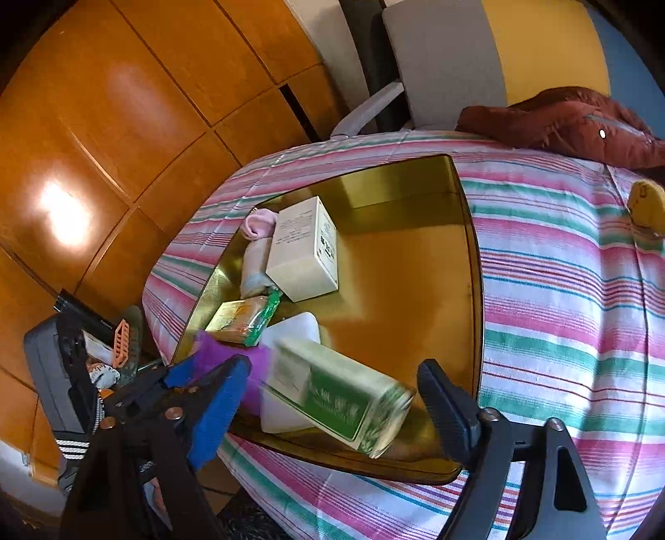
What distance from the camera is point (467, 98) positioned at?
573 mm

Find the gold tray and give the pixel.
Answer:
[470,265]

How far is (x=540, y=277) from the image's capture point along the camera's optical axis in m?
0.158

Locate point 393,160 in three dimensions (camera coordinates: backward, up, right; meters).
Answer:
(-0.341, 0.196, 0.094)

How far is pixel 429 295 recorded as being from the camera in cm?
20.2

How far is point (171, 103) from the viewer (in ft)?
1.823

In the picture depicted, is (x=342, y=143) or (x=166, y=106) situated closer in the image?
(x=342, y=143)

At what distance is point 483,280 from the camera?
0.184m

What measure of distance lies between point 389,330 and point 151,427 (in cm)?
17.8

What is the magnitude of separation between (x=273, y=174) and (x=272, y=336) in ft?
1.429

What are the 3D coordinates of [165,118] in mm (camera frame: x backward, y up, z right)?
(-565, 571, -548)

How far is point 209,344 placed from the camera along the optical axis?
7.84 inches

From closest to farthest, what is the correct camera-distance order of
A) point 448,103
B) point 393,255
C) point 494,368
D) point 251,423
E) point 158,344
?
point 494,368
point 251,423
point 393,255
point 158,344
point 448,103

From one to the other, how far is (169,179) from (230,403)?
33.96 inches

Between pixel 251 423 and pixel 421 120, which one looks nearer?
pixel 251 423

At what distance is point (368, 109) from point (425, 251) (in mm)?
620

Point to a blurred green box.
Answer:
(337, 399)

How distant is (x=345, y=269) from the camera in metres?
0.260

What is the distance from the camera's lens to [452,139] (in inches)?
12.22
